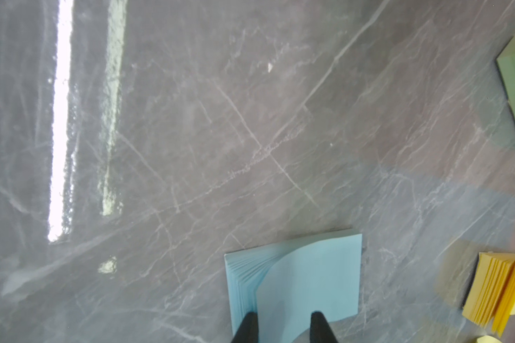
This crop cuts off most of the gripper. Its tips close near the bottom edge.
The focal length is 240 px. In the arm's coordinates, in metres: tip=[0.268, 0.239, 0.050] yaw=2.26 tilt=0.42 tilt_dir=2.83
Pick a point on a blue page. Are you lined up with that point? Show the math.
Blue page: at (325, 289)
Going straight down, the gripper lands at: (262, 271)
Gap right in the picture ≈ 0.034 m
Gap up in the picture ≈ -0.011 m
Picture right, in the arm's axes = (cos(yaw), sin(yaw)) = (cos(2.26), sin(2.26)) = (-0.636, 0.772)
Picture up, in the arm's axes = (-sin(yaw), cos(yaw)) = (-0.772, -0.636)
Move = gap right × picture right + gap up × picture up = 0.034 × (-0.636, 0.772) + (-0.011) × (-0.772, -0.636) = (-0.013, 0.033) m
Target = tip + move = (0.268, 0.239) + (-0.013, 0.033) = (0.255, 0.272) m
Distance to move = √((-0.013)² + 0.033²) = 0.035 m
Lined up (within 0.02 m)? 0.035 ≥ 0.02, so no
